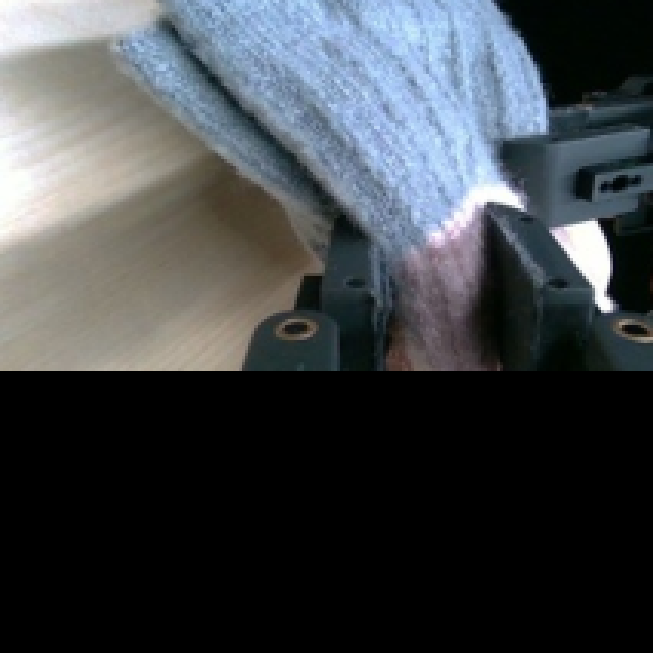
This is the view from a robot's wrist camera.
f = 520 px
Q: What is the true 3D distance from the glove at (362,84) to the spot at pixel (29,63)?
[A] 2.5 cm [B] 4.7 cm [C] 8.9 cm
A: C
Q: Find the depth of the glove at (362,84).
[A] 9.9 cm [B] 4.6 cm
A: A
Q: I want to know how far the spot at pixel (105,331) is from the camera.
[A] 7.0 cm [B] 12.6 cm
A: B
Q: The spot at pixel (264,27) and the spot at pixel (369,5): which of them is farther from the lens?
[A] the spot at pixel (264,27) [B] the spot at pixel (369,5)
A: B
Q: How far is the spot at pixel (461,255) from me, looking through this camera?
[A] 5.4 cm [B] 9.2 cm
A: B
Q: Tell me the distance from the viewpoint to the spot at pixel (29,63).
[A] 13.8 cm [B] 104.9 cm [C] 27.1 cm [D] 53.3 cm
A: A
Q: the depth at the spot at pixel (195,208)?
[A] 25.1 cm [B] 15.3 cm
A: B
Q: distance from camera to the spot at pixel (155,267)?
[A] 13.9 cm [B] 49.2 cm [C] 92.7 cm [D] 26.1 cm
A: A
